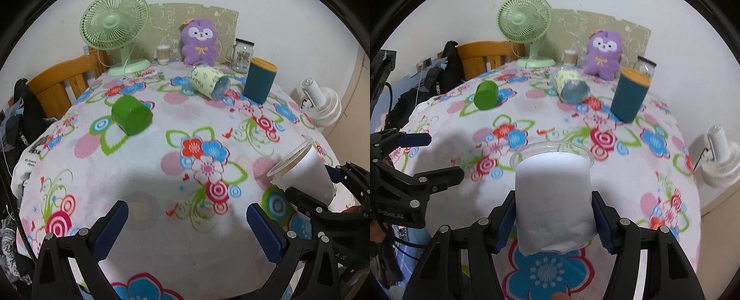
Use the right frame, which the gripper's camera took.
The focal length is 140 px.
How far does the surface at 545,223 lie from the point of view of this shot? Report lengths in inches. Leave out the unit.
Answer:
3.1
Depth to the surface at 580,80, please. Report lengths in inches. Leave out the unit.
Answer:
9.5
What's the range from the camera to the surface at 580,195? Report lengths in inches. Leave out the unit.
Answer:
3.5
